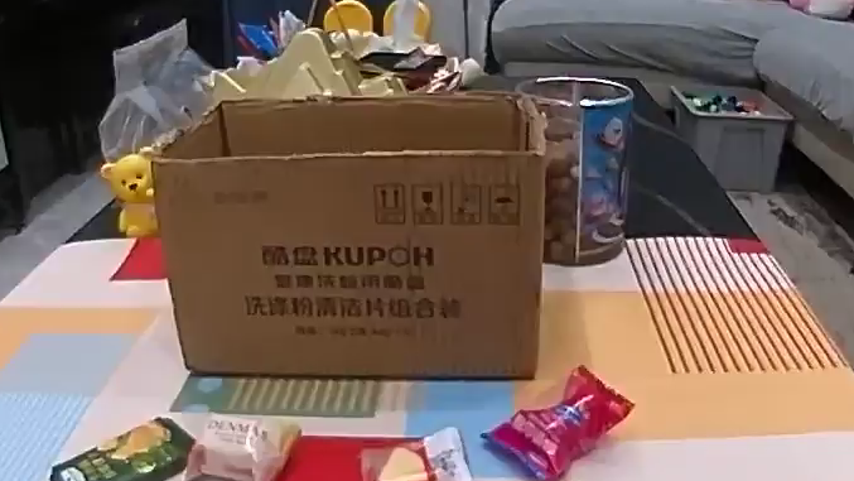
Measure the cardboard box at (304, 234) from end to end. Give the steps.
Physical size ≈ 22.8 cm
Edges: (162, 234), (541, 234)
Apparent size = 541 - 162 = 379 px
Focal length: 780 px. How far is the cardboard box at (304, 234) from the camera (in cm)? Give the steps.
Distance = focal length * physical size / apparent size = 780 * 22.8 / 379 = 46.9 cm
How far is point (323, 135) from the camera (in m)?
0.56
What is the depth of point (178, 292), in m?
0.46
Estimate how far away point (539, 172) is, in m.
0.43
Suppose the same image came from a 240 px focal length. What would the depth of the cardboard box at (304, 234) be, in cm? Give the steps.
Distance = focal length * physical size / apparent size = 240 * 22.8 / 379 = 14.4 cm
